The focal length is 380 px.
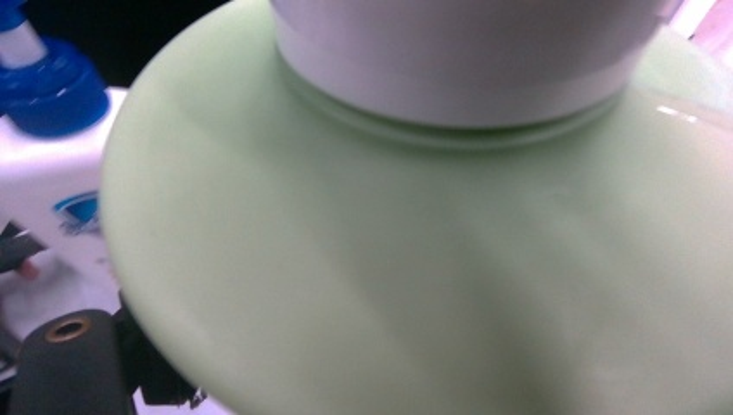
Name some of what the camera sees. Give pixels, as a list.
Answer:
- blue-capped bottle [42, 173]

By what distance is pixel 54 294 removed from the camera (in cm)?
31.4

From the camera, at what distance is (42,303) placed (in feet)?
1.006

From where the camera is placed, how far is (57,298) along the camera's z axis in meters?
0.315
